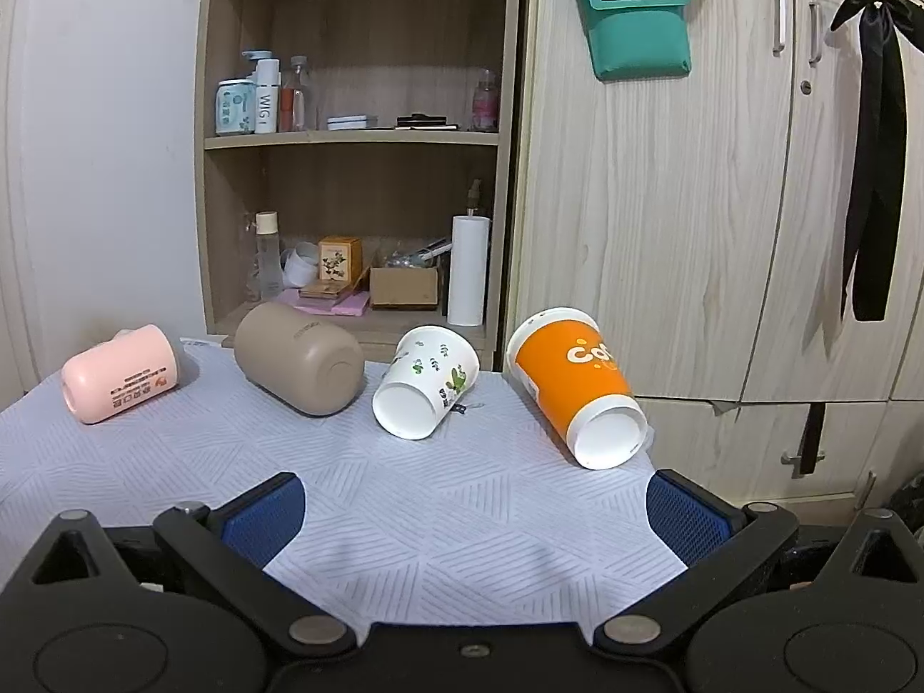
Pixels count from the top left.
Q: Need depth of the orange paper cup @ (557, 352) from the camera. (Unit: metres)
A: 0.424 metres
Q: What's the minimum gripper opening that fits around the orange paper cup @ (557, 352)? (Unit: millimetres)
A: 68 millimetres
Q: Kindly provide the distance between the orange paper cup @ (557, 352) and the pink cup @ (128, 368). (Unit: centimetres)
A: 36.1 centimetres
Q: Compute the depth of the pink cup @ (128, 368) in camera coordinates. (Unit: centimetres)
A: 38.4 centimetres
